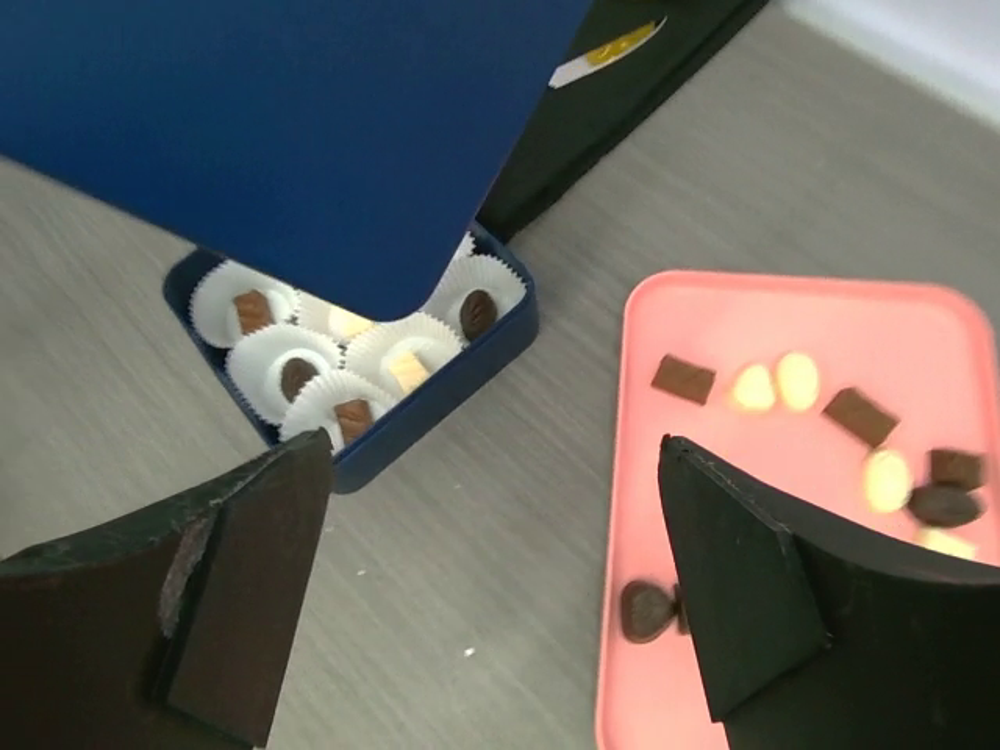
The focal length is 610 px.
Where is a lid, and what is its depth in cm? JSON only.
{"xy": [324, 141], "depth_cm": 18.5}
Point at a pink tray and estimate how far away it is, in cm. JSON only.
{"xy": [903, 342], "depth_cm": 38.0}
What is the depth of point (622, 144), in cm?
45.8
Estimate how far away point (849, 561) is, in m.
0.070
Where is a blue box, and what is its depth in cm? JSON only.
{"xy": [511, 335], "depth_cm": 37.4}
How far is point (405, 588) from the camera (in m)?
0.364
